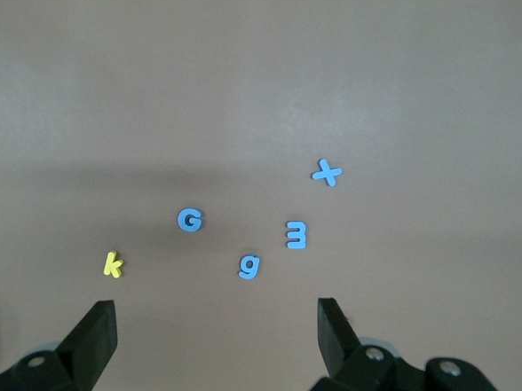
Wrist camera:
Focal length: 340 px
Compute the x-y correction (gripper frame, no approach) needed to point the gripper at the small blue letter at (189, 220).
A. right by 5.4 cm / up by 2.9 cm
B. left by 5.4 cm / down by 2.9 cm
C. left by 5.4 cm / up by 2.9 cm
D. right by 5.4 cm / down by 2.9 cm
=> B. left by 5.4 cm / down by 2.9 cm
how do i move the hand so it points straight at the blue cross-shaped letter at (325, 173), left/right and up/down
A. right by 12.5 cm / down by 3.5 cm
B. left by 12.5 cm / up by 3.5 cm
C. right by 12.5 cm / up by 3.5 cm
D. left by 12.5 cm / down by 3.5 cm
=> C. right by 12.5 cm / up by 3.5 cm
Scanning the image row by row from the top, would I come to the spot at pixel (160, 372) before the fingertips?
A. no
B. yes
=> A. no
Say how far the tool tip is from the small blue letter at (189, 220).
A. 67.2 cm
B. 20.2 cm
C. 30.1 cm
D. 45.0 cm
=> C. 30.1 cm
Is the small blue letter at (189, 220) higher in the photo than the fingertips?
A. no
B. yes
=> B. yes
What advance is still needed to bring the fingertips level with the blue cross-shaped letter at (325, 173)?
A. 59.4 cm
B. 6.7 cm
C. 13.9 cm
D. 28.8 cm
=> D. 28.8 cm
